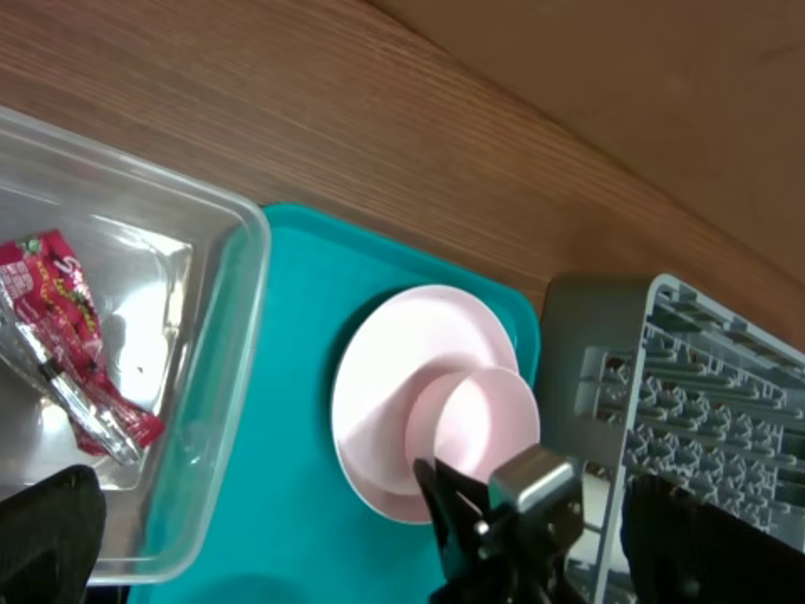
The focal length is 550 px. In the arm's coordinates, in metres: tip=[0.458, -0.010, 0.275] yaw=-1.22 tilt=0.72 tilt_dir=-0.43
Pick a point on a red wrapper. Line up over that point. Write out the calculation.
Red wrapper: pixel (31, 270)
Spot straight below the gripper: (122, 368)
Error right in the image ≈ -0.050 m
Error up in the image ≈ 0.055 m
Image right, in the arm's axes = (cos(yaw), sin(yaw)) = (cos(-1.22), sin(-1.22)) = (0.344, -0.939)
Image up, in the arm's axes = (-sin(yaw), cos(yaw)) = (0.939, 0.344)
Move = error right * image right + error up * image up = -0.050 * (0.344, -0.939) + 0.055 * (0.939, 0.344) = (0.034, 0.066) m
Goal = tip + move = (0.458, -0.010) + (0.034, 0.066) = (0.492, 0.056) m
Length of the move = sqrt(0.034^2 + 0.066^2) = 0.074 m
Lined up before the move (within 0.02 m)? 0.074 >= 0.02, so no
